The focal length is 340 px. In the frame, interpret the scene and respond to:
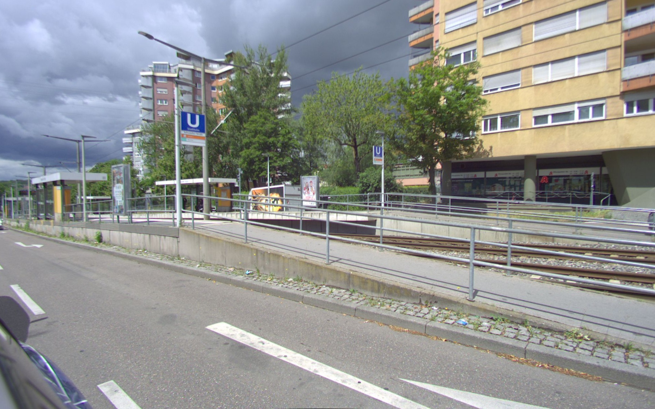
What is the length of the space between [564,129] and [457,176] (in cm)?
913

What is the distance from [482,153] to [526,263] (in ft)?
63.5

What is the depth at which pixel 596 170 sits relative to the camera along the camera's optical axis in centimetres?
2355

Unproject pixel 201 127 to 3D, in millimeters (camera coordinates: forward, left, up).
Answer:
(9915, 3512, 2136)

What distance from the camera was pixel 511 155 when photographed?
2360 cm

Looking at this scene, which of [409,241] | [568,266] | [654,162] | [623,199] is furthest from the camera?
[623,199]

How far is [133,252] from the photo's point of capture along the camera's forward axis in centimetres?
1099

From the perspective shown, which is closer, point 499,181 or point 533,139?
point 533,139

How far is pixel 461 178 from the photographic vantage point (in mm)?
29353

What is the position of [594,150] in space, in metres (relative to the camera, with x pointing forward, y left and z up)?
(21.33, -17.02, 3.21)

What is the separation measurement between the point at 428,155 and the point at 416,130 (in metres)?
2.25

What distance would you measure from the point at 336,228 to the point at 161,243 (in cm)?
961

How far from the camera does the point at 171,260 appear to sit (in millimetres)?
8946

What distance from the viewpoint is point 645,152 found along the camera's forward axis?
19767mm

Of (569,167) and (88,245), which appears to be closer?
(88,245)

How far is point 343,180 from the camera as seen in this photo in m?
51.8

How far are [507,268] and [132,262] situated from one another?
974 cm

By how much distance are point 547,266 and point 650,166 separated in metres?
18.9

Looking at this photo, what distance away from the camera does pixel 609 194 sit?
23.1m

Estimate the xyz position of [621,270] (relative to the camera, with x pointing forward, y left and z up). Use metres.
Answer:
(7.15, -6.28, -1.37)

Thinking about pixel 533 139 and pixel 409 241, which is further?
pixel 533 139

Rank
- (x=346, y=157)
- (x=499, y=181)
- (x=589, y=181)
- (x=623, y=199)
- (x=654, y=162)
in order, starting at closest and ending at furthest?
(x=654, y=162) → (x=623, y=199) → (x=589, y=181) → (x=499, y=181) → (x=346, y=157)

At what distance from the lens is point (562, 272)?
717 centimetres
